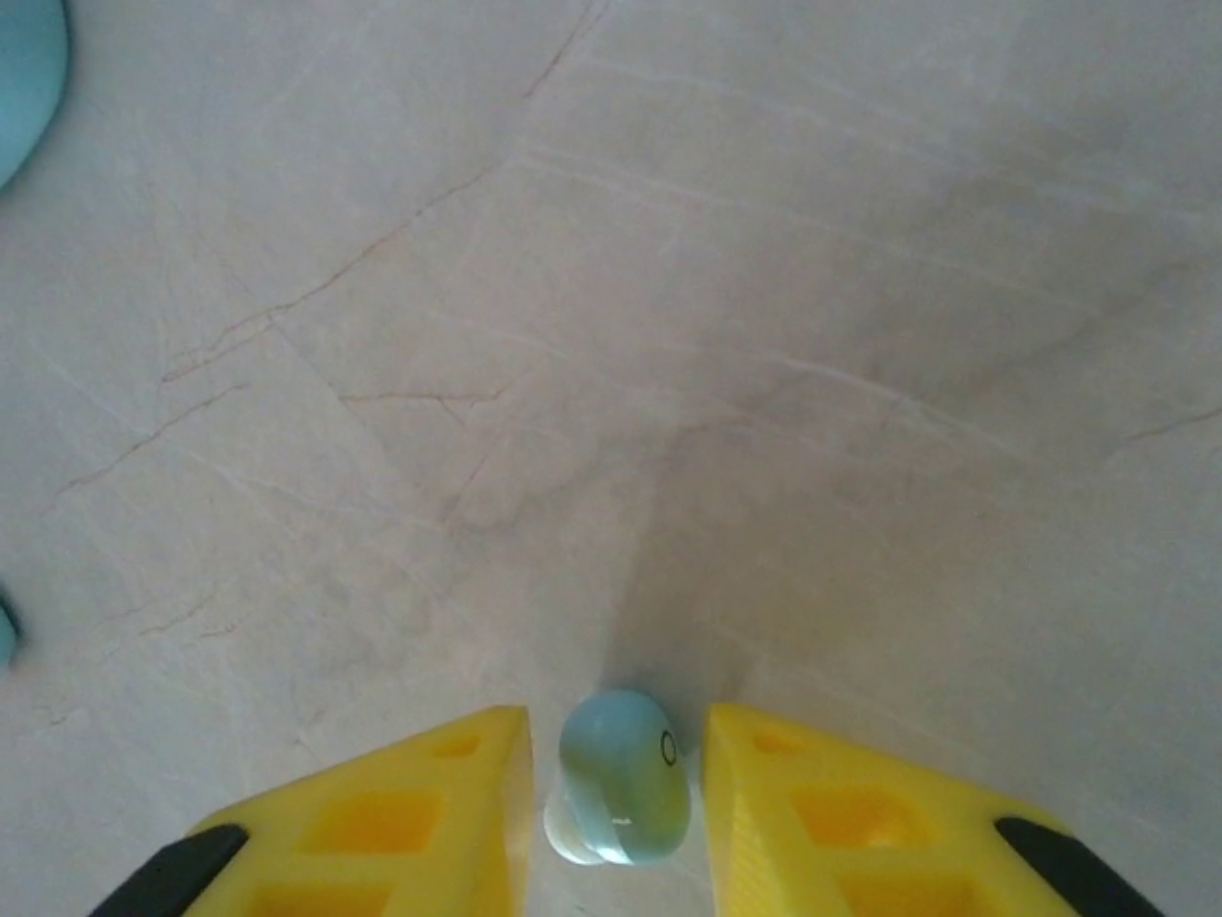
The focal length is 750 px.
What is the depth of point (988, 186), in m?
0.069
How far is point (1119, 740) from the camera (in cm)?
7.6
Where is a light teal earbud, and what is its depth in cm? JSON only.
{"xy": [617, 807], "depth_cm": 9.1}
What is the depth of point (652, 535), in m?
0.093
